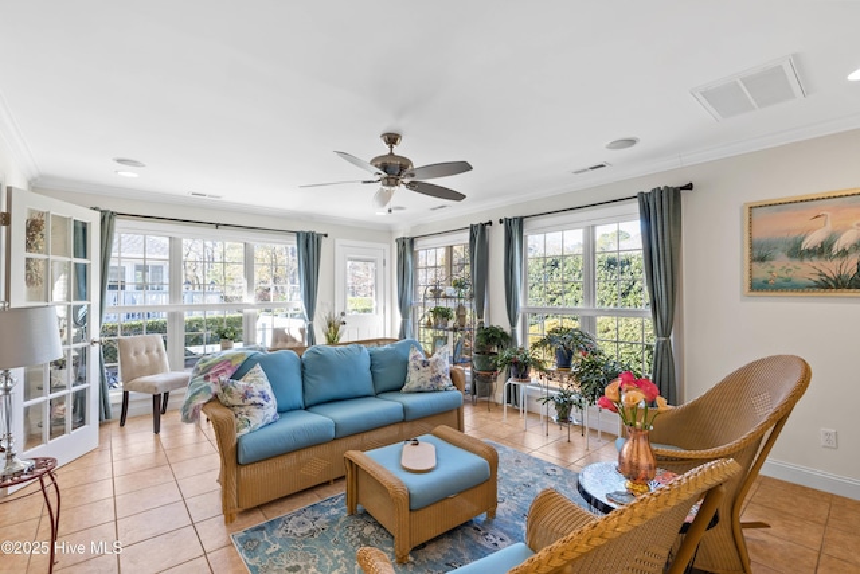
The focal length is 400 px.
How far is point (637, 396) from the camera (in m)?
1.747
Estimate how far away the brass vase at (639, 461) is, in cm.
173.5
